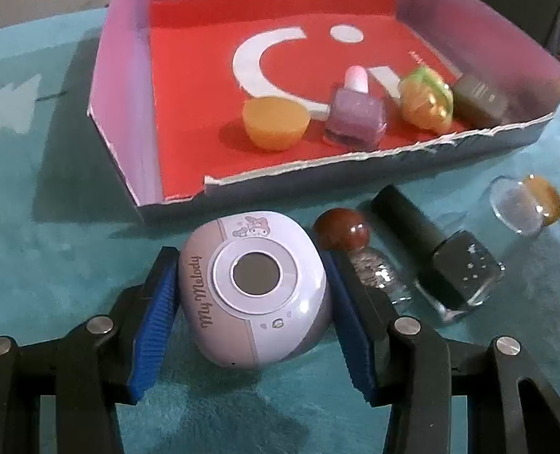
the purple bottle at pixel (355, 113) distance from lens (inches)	7.5
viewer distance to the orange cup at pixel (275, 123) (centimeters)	18.0
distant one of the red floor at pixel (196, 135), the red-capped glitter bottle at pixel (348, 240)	red floor
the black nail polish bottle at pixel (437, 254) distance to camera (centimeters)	14.8
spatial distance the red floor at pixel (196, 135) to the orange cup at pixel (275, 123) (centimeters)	4.7
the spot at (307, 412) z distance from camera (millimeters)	124
